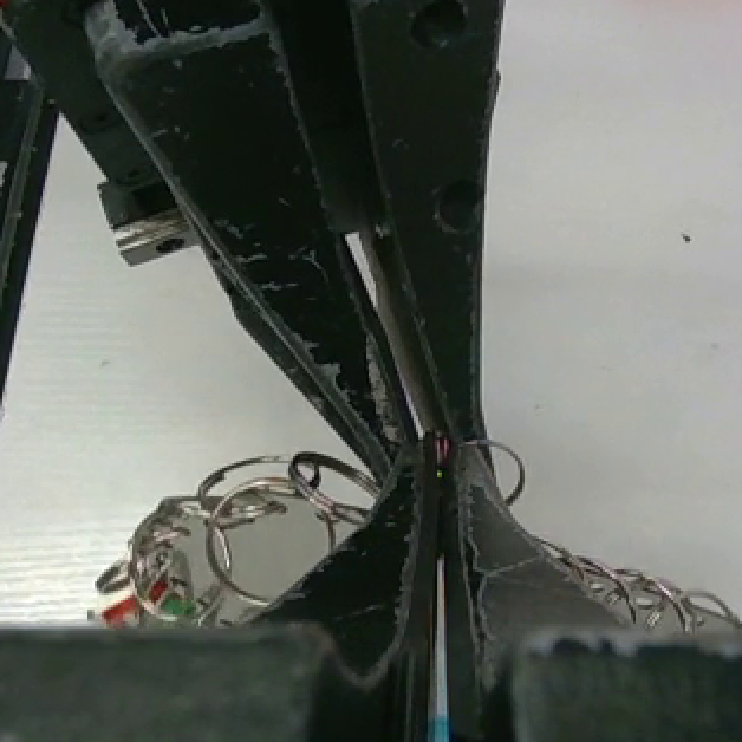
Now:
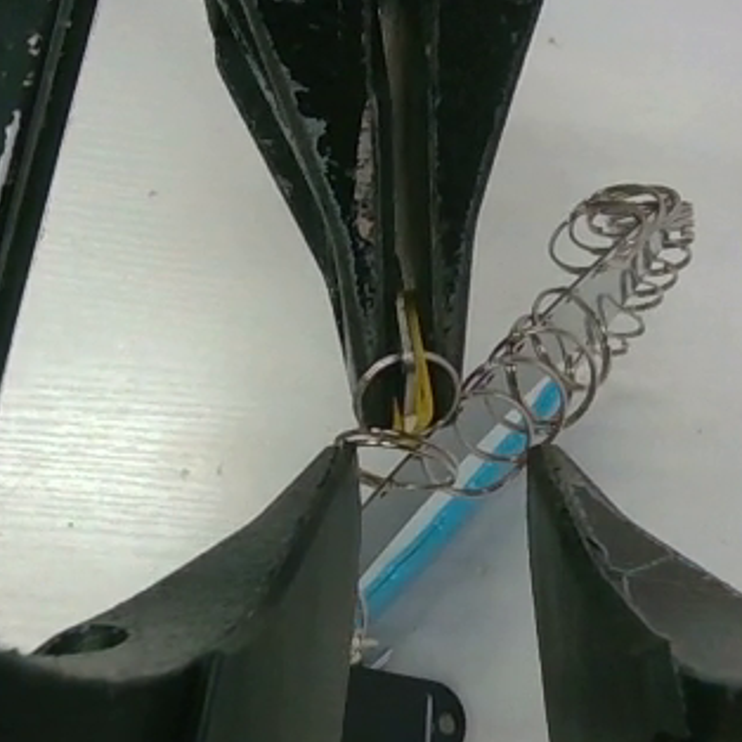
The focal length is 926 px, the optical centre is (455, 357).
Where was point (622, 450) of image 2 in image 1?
[577, 550]
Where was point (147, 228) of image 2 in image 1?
[102, 395]
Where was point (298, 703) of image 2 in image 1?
on the gripper
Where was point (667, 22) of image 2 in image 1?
[575, 140]
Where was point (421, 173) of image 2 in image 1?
moved
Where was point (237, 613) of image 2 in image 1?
on the gripper
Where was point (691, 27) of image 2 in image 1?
[598, 142]
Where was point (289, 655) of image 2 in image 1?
on the gripper
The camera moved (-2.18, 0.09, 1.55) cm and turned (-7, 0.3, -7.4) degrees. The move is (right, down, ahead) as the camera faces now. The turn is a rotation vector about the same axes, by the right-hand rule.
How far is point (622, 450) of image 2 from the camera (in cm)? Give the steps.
Same point in image 1: (577, 550)
Lens distortion: small
Corrected for the turn = (577, 550) rotated by (7, -0.3, 7.4) degrees = (552, 448)
Parallax in x = 552 - 622 = -70 px
Pixels from centre = 552 - 455 = 97 px
Depth = (focal length * move right - pixels from centre * move ahead) / parallax = (926 * (-2.18) - 97 * 1.55) / (-70) = (-2018.68 - 150.35) / (-70) = -2169.03 / (-70) = 31.0 cm
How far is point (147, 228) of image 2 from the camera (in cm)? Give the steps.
Same point in image 1: (102, 395)
Lens distortion: small
Corrected for the turn = (102, 395) rotated by (7, -0.3, 7.4) degrees = (100, 235)
Parallax in x = 100 - 147 = -47 px
Pixels from centre = 100 - 455 = -355 px
Depth = (focal length * move right - pixels from centre * move ahead) / parallax = (926 * (-2.18) - (-355) * 1.55) / (-47) = (-2018.68 - (-550.25)) / (-47) = -1468.43 / (-47) = 31.2 cm
